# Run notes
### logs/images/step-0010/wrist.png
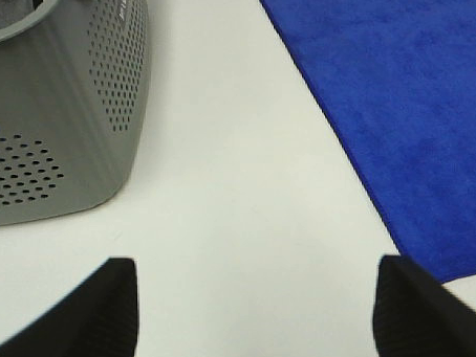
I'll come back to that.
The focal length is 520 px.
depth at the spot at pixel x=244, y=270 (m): 0.409
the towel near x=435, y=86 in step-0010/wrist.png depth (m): 0.504
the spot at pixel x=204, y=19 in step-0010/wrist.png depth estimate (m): 0.626
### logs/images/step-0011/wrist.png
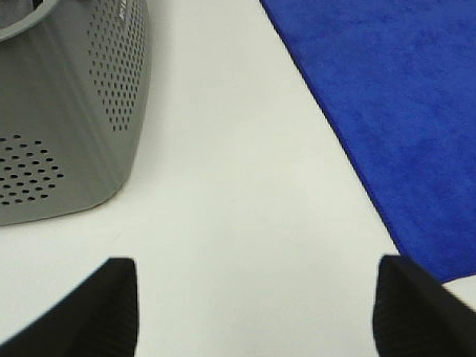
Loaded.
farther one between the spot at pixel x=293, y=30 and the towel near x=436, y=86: spot at pixel x=293, y=30
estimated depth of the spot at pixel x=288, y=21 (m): 0.600
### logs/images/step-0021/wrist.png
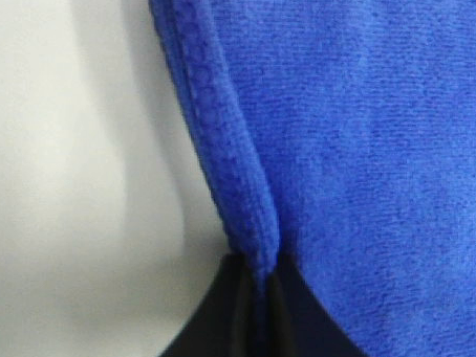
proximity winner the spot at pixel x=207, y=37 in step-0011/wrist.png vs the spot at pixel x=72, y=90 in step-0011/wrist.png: spot at pixel x=72, y=90 in step-0011/wrist.png
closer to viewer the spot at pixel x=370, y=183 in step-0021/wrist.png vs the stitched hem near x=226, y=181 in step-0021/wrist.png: stitched hem near x=226, y=181 in step-0021/wrist.png
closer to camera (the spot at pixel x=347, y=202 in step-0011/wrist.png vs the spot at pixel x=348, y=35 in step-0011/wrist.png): spot at pixel x=347, y=202 in step-0011/wrist.png
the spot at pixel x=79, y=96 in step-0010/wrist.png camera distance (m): 0.378
